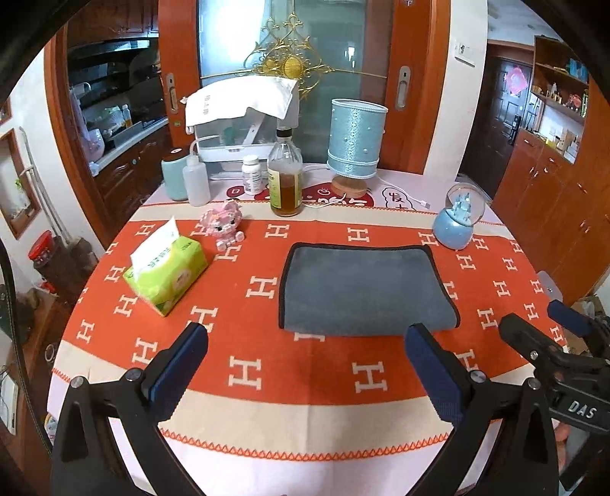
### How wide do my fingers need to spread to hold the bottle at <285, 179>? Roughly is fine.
~0.07 meters.

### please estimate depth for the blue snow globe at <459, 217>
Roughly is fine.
~0.43 meters.

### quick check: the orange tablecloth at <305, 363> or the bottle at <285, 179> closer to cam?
The orange tablecloth.

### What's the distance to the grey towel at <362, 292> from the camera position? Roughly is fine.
~0.38 meters.

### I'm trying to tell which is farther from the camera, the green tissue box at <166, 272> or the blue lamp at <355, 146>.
The blue lamp.

